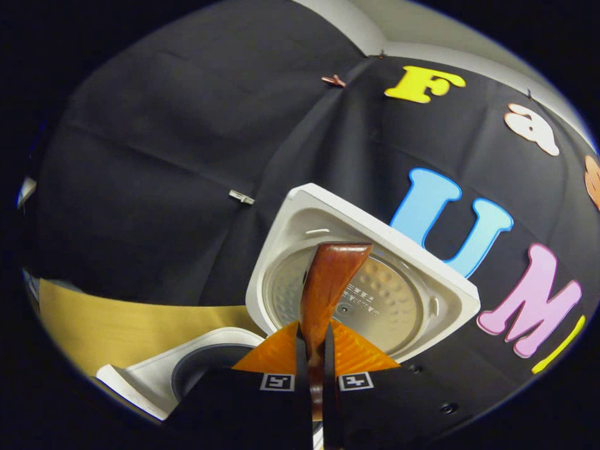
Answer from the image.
- which is nearer, point (240, 196) or the wooden spoon at (329, 280)
- The wooden spoon at (329, 280)
- distance from camera to point (167, 202)?
- 0.644 m
- What's the z-distance of point (175, 156) from the camera?
- 0.625 m
- Please report the distance between the lens and point (317, 124).
- 0.595 m
- Is point (454, 249) or point (404, 185) the nearer one?
- Point (454, 249)
